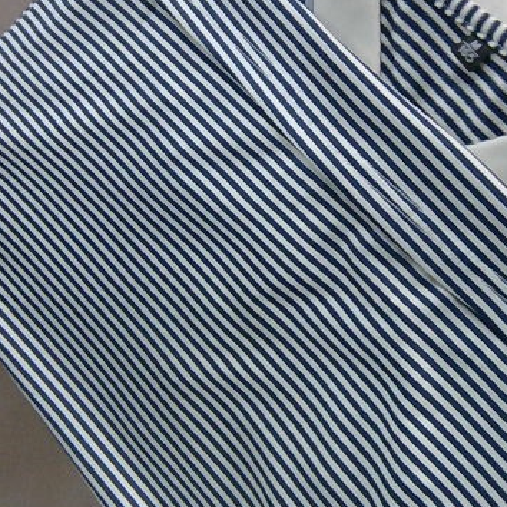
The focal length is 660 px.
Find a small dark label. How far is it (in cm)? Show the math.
Pixel: (471, 50)
Opposite edges: (456, 41), (484, 61)
Apparent size = sqrt((484 - 456)^2 + (61 - 41)^2) = 34 px
Real size ≈ 1.6 cm
Depth = focal length * real size / apparent size = 660 * 1.6 / 34 = 31.1 cm
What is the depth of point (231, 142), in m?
0.33
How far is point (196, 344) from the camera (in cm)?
34.2
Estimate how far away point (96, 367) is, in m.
0.36
